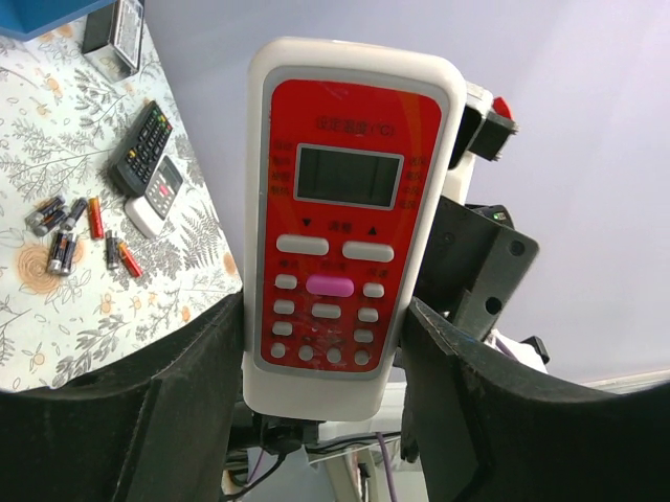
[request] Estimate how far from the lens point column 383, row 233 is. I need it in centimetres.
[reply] approx. 11.4 cm
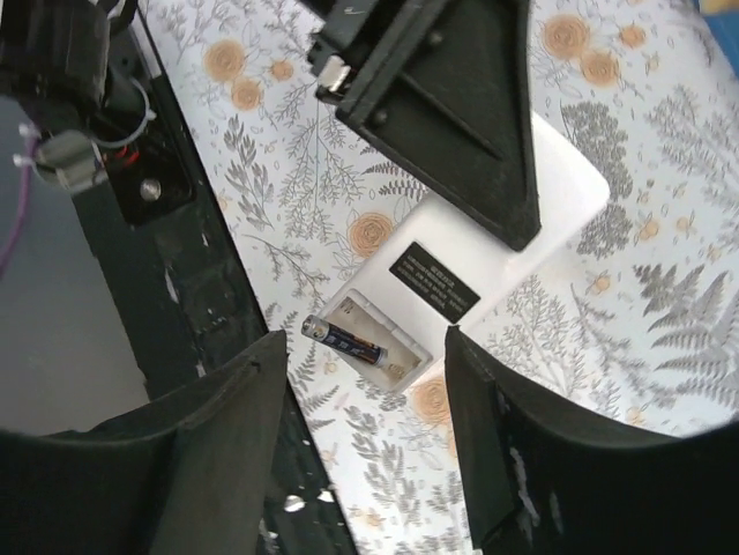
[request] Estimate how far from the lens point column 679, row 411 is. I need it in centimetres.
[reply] approx. 35.1 cm
